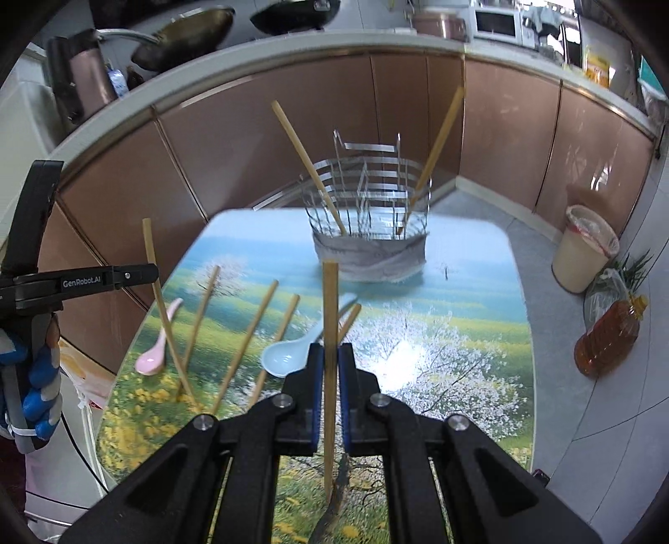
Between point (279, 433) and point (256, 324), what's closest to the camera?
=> point (279, 433)
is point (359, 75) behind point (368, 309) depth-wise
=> yes
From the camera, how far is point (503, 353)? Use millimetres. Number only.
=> 246
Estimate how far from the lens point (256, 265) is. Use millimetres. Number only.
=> 404
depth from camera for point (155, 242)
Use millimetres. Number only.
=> 468
